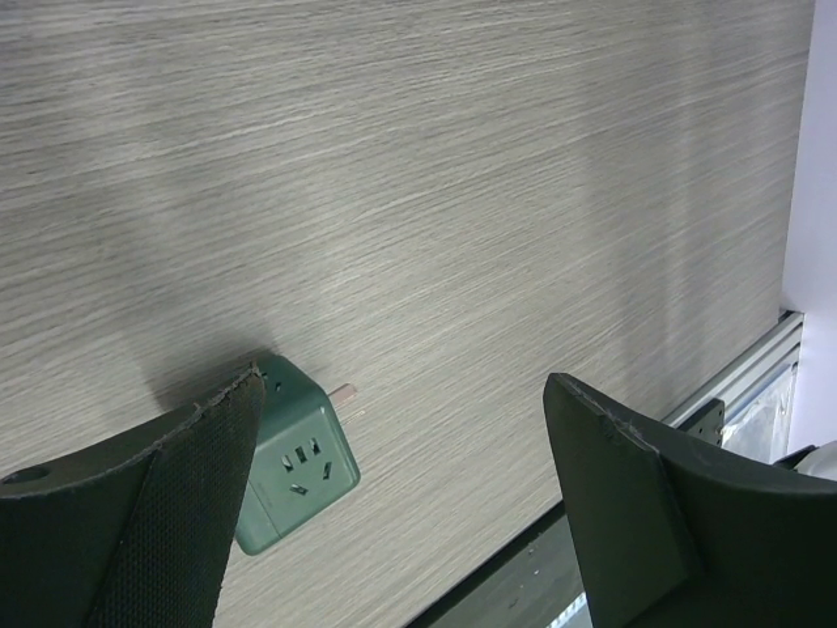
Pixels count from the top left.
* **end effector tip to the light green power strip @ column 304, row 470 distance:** 87 millimetres.
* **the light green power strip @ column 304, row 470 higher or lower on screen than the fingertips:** Lower.
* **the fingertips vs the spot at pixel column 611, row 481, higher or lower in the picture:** Higher.
